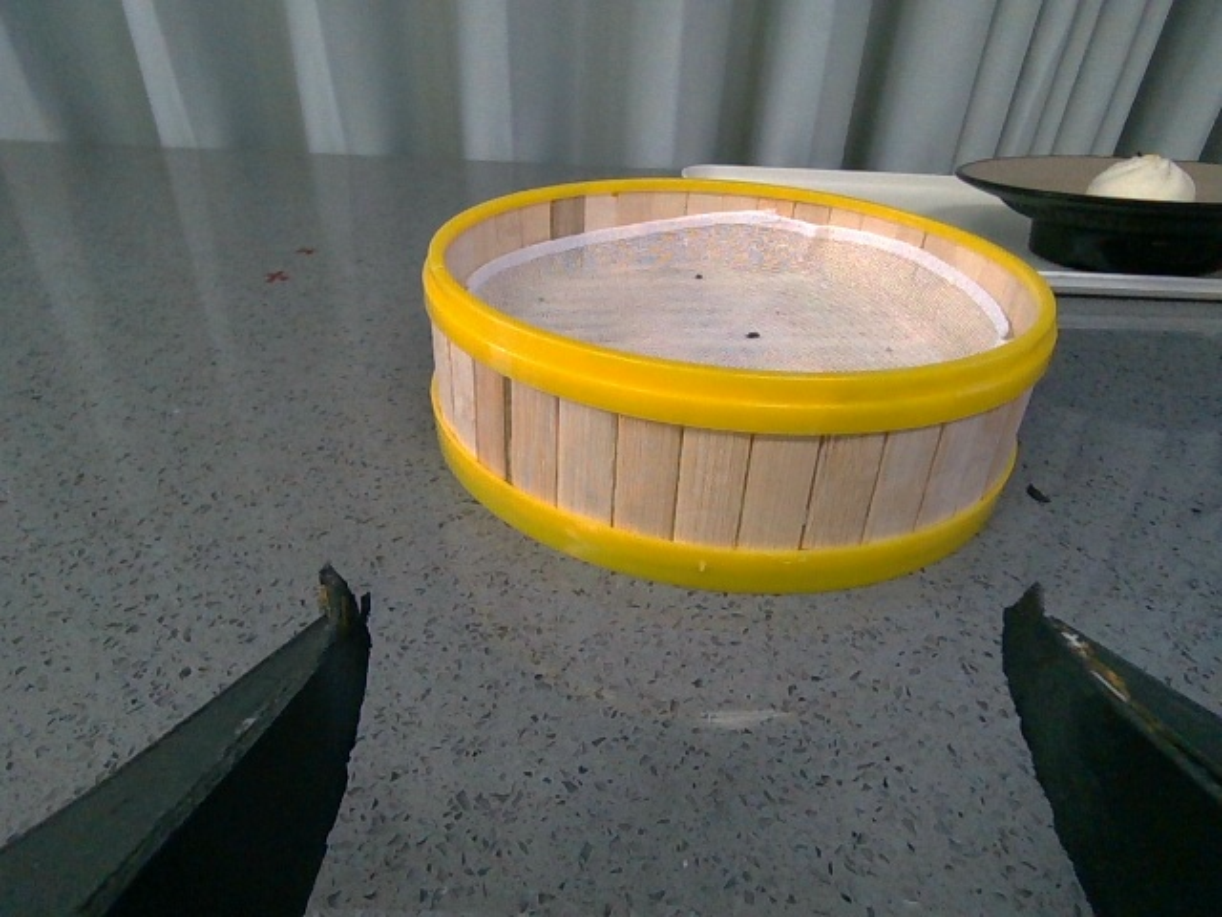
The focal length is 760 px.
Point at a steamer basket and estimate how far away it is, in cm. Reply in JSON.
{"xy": [701, 476], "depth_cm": 19.9}
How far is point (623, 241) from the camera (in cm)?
36.8
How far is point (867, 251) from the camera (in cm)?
34.9
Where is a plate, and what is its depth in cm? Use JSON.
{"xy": [1083, 230], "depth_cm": 45.3}
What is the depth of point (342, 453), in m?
0.27
